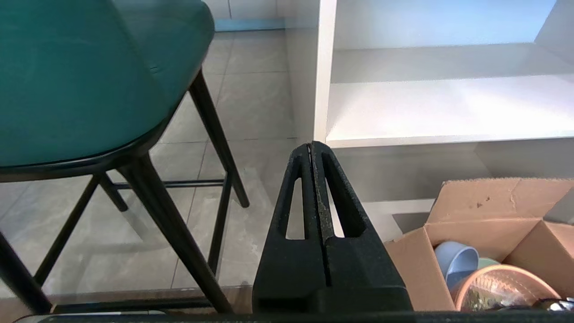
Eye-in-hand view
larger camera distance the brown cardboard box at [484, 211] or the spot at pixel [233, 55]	spot at pixel [233, 55]
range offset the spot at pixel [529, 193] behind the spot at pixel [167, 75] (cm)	19.2
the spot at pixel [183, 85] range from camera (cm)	39.0
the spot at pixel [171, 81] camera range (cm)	34.7
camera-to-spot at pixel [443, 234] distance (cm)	60.8
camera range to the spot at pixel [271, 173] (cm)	101.9
